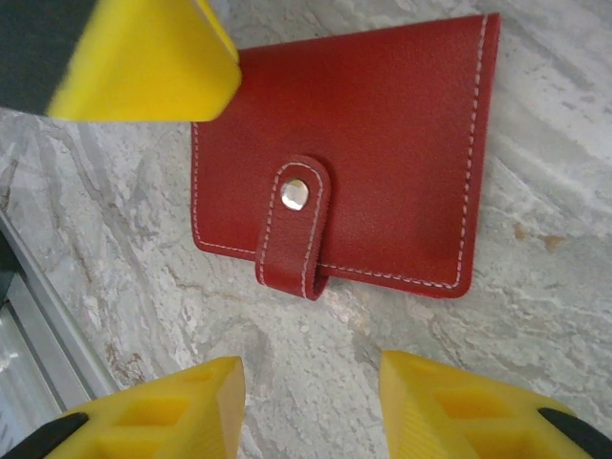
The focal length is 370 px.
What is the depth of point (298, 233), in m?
0.114
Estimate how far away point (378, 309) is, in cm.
12.1
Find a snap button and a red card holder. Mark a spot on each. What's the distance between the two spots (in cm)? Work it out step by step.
Snap button: at (294, 191), depth ~ 11.5 cm
Red card holder: at (373, 117), depth ~ 10.6 cm
Difference across the image ~ 3.1 cm
Depth difference = 11.5 - 10.6 = 0.9 cm
Total distance = sqrt(difference across the image**2 + depth difference**2) = sqrt(3.1**2 + 0.9**2) = 3.2 cm
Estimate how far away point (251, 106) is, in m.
0.127
